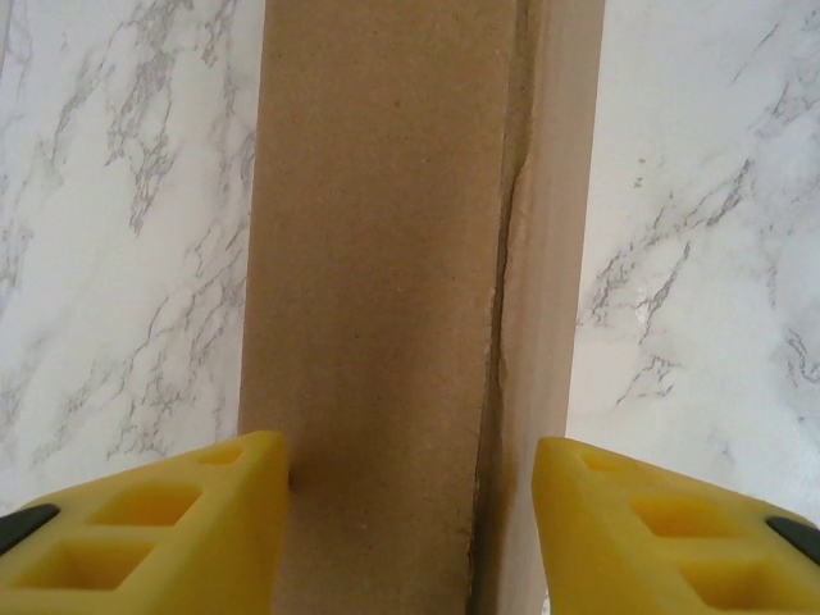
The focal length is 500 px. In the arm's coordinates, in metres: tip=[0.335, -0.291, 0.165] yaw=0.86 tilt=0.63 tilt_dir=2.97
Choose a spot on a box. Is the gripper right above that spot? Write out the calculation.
Box: at (419, 180)
Where the gripper would land: (413, 461)
Gap right in the image ~ 0.004 m
Gap up in the image ~ 0.050 m
Image right, in the arm's axes = (cos(yaw), sin(yaw)) = (cos(0.86), sin(0.86)) = (0.652, 0.758)
Image up, in the arm's axes = (-sin(yaw), cos(yaw)) = (-0.758, 0.652)
Move = gap right * image right + gap up * image up = 0.004 * (0.652, 0.758) + 0.050 * (-0.758, 0.652) = (-0.035, 0.036) m
Target = tip + move = (0.335, -0.291) + (-0.035, 0.036) = (0.300, -0.255) m
Distance to move = sqrt((-0.035)**2 + 0.036**2) = 0.050 m
Lined up (within 0.02 m)? 0.050 >= 0.02, so no
